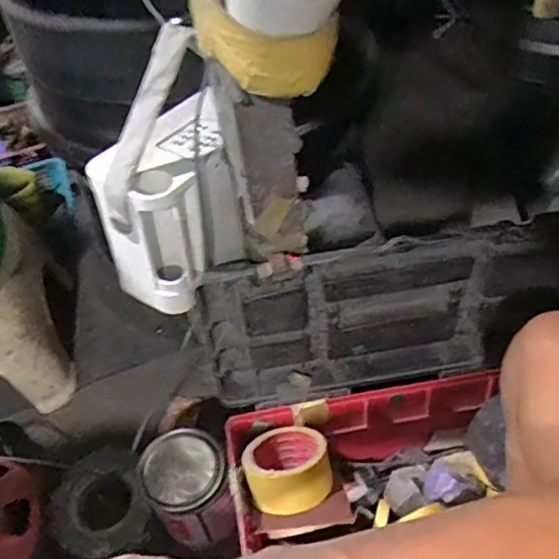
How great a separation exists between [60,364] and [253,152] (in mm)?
525

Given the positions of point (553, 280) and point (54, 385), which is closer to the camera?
point (553, 280)

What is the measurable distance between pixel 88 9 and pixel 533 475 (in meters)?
0.72

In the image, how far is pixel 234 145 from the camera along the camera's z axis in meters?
0.52

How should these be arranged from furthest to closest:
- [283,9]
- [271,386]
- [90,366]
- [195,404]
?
[90,366] → [195,404] → [271,386] → [283,9]

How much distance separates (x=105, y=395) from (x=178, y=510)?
0.31 m

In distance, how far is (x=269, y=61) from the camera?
0.39 metres

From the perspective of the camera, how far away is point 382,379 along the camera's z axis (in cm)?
71.1

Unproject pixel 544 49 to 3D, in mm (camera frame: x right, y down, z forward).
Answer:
(460, -400, 1012)

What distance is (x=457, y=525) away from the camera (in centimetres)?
32.8

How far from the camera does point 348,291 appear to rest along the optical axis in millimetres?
610

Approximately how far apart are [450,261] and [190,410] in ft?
1.46

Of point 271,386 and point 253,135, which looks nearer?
point 253,135

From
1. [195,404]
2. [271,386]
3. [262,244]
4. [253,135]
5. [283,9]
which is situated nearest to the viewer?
[283,9]

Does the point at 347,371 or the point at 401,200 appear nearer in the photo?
the point at 347,371

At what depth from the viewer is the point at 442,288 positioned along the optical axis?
62.3 cm

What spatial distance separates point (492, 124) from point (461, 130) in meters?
0.06

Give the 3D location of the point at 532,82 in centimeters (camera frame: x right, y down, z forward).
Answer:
(46.3, -36.1, 106.8)

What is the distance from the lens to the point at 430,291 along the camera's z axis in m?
0.63

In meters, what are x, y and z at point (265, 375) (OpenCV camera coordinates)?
(-0.016, 0.114, 0.691)

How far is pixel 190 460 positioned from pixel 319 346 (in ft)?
0.64

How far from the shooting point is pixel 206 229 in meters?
0.57

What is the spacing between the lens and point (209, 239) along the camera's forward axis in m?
0.58
